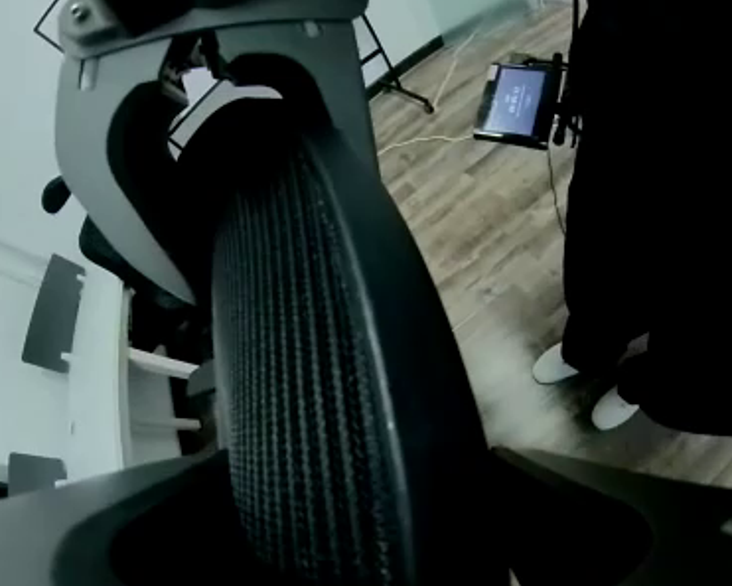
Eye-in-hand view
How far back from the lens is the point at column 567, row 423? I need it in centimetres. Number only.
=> 88.6
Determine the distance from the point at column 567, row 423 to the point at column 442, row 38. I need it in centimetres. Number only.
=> 259.5
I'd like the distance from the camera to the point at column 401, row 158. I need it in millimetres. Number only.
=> 1615
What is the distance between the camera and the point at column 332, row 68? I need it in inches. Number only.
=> 3.9
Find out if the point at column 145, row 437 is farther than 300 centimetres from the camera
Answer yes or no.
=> no
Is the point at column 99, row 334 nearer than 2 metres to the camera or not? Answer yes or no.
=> yes
